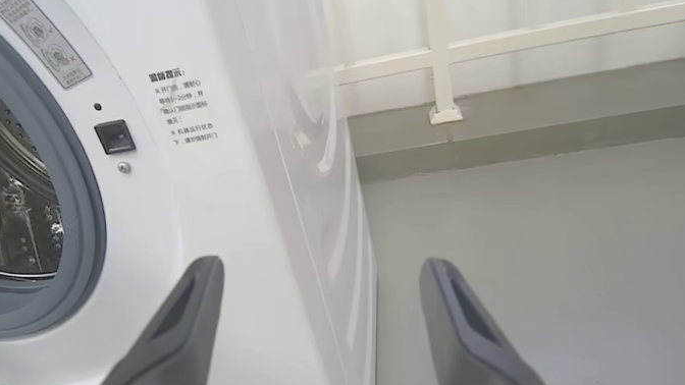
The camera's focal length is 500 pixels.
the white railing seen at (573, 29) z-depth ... 114.6 cm
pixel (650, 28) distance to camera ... 121.0 cm
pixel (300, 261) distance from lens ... 37.6 cm
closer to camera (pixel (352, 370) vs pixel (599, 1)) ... pixel (352, 370)
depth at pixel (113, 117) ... 32.6 cm
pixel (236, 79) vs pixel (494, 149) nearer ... pixel (236, 79)
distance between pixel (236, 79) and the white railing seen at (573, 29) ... 105.8 cm
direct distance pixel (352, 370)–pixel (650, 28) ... 112.7 cm
